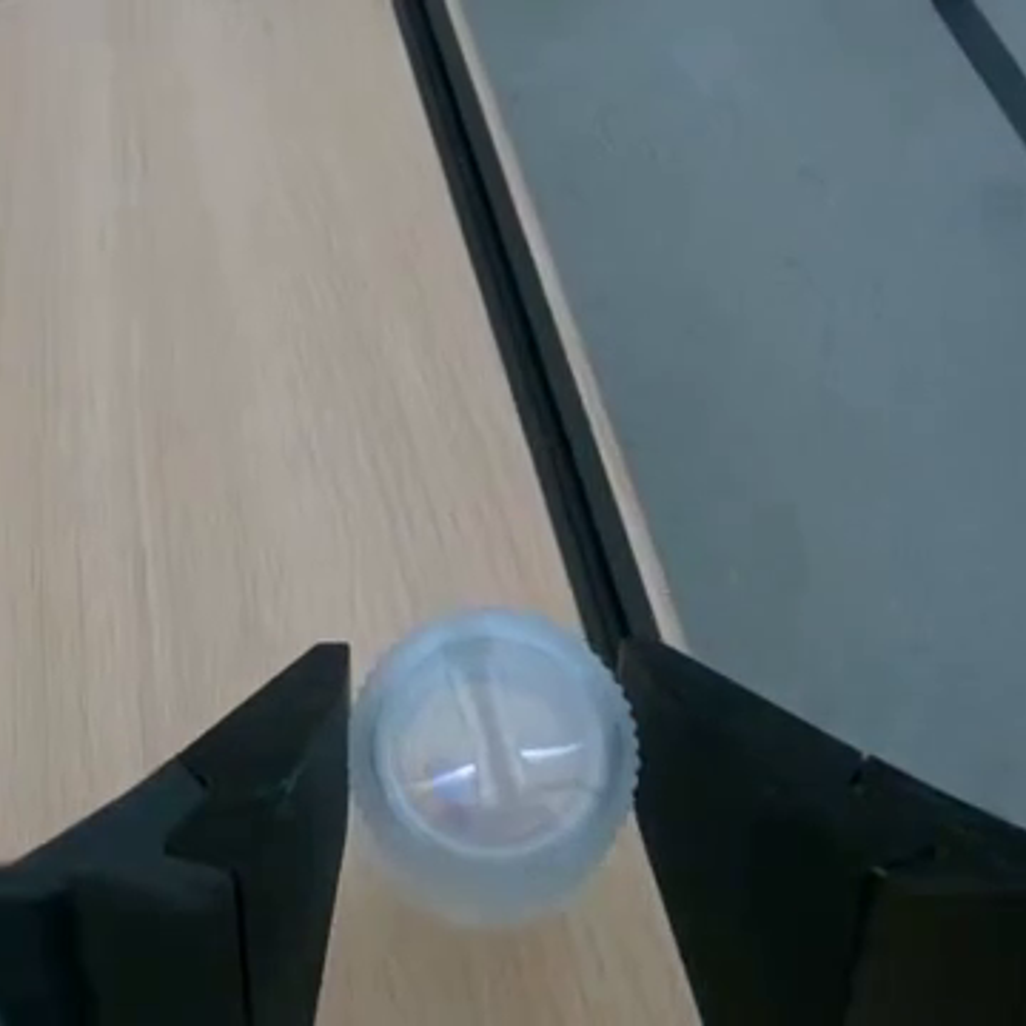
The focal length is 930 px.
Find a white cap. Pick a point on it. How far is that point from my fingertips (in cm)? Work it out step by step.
Where the fingertips would meet: at (481, 675), depth ≈ 10.9 cm
White cap: at (491, 725), depth ≈ 9.4 cm
Ahead = object depth - fingertip depth = 9.4 - 10.9 = -1.5 cm
Right of the fingertips ≈ 0.0 cm
Down from the fingertips ≈ 0.3 cm
Distance = √(ahead² + right² + down²) = √((-1.5)² + 0.0² + 0.3²) = 1.5 cm
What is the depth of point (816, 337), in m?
1.06
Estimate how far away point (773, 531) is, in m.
0.96
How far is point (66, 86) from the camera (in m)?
0.23
